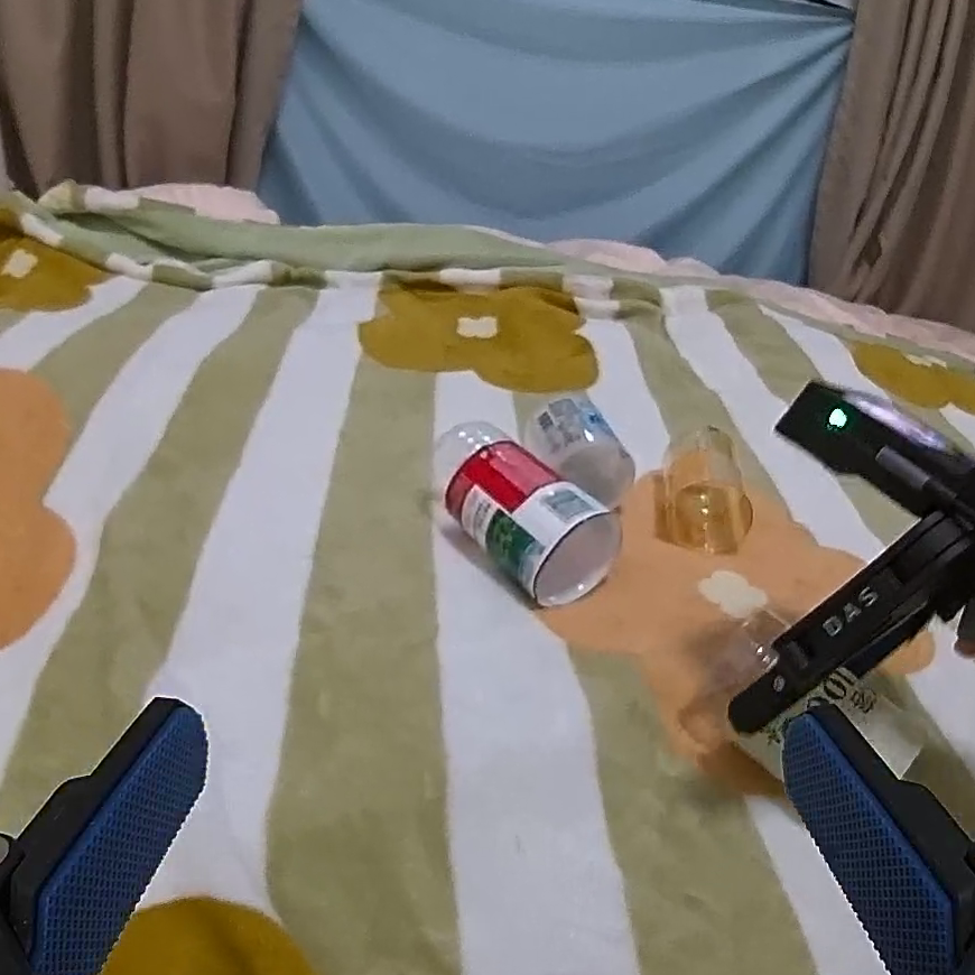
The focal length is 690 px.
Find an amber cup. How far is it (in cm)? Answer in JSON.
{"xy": [706, 497], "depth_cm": 46.2}
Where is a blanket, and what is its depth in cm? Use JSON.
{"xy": [331, 722], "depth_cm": 30.8}
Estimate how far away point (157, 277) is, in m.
0.68
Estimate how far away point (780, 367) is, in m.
0.73
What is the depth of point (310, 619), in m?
0.36
